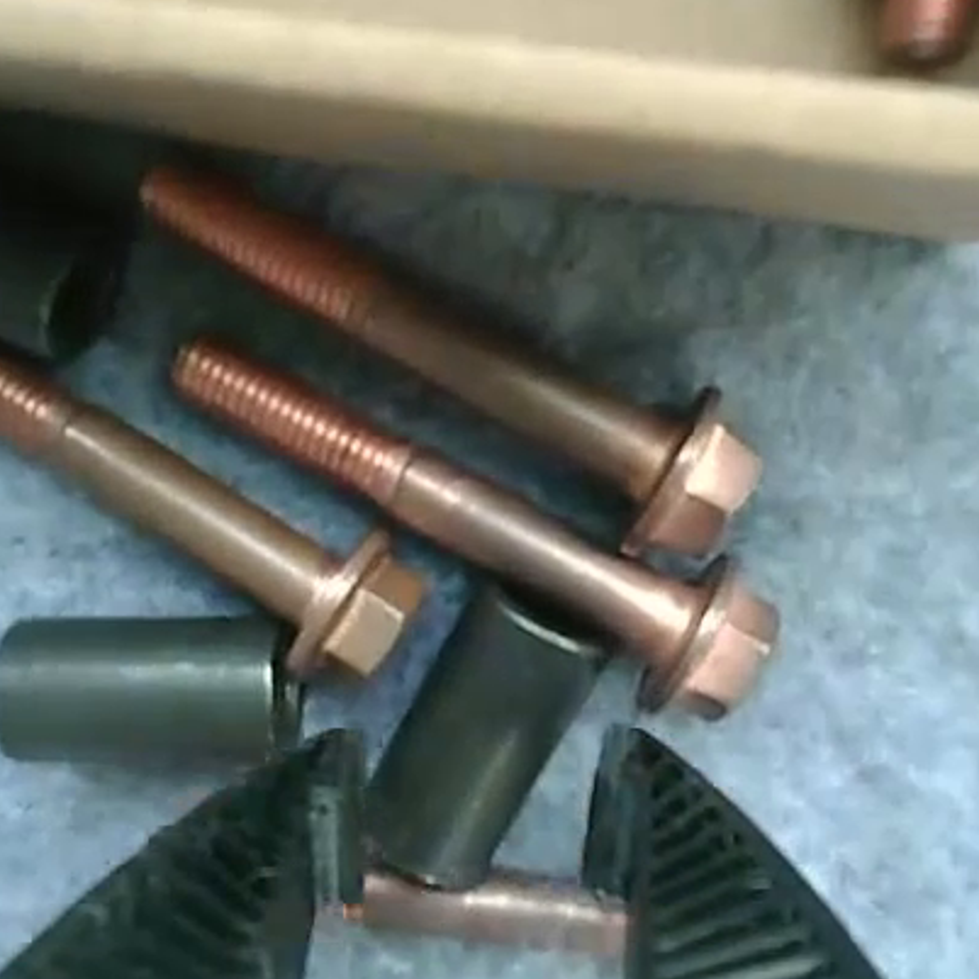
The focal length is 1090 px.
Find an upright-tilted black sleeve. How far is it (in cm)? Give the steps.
Location: (483, 722)
Opposite edges: (402, 873), (551, 608)
Size in the image = √((551 - 402)² + (873 - 608)²) = 304 px
True size ≈ 3.6 cm
Distance from the camera = focal length × true size / size in the image = 1090 × 3.6 / 304 = 12.9 cm
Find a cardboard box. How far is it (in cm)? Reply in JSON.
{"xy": [376, 93], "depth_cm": 7.6}
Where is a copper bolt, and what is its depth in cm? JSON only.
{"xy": [495, 909], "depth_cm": 13.4}
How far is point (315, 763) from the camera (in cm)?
11.5
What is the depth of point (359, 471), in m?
0.125
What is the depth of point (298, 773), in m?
0.114
